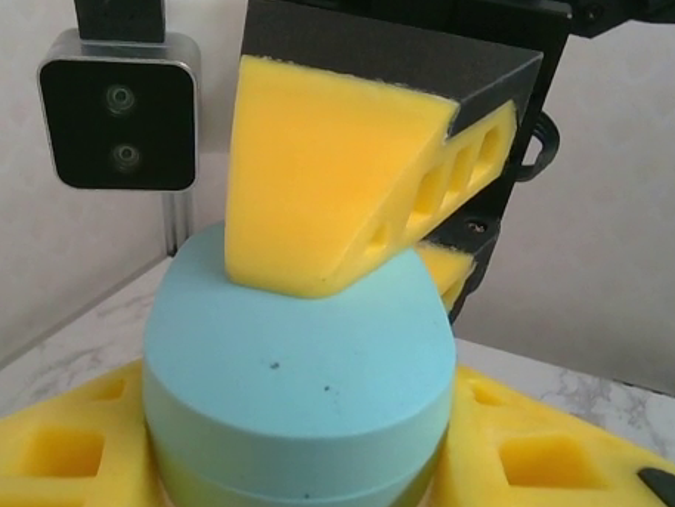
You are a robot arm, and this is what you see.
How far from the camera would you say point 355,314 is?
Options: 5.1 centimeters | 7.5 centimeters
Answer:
7.5 centimeters
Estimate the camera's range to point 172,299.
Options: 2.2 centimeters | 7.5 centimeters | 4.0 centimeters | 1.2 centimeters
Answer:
7.5 centimeters
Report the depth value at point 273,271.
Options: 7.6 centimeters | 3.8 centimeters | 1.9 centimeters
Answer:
7.6 centimeters
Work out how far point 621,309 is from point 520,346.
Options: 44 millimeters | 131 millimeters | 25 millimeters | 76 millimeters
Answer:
131 millimeters
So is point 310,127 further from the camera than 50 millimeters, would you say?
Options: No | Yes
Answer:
Yes
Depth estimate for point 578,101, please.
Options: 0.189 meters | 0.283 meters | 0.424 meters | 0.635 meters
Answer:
0.635 meters
